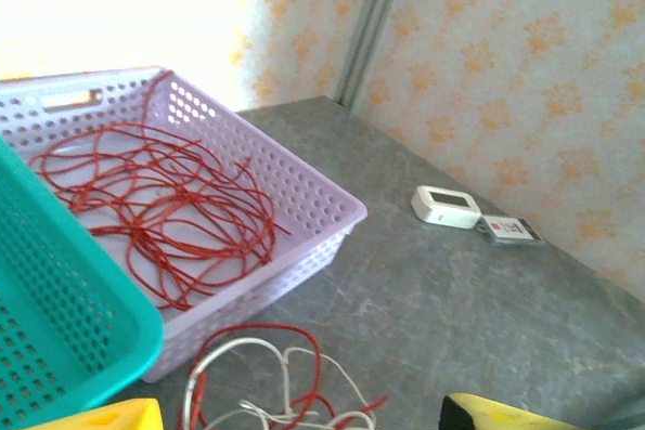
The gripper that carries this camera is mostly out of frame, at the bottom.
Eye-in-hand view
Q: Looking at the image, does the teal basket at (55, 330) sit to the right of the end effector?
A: no
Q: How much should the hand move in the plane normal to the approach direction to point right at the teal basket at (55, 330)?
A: 186 millimeters to the left, 118 millimeters down
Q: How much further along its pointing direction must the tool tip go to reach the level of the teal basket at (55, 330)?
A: 197 millimeters
